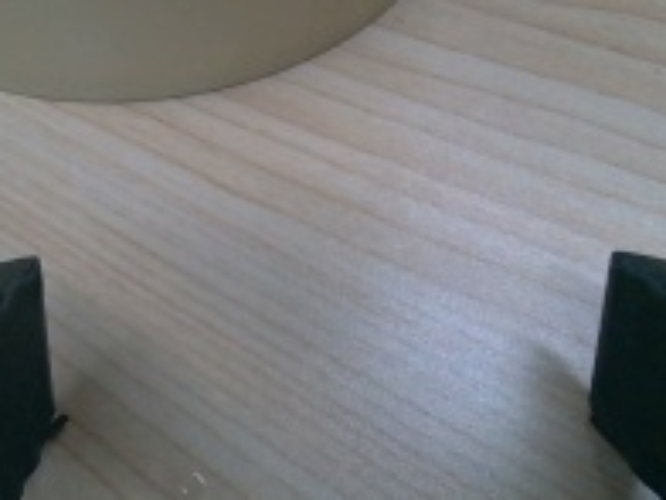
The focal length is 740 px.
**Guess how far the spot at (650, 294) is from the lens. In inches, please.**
That's 3.3 in.

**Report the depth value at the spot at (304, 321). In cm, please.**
Roughly 10.9 cm.

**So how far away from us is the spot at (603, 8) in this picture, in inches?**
Approximately 5.7 in.

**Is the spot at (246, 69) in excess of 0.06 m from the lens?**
Yes

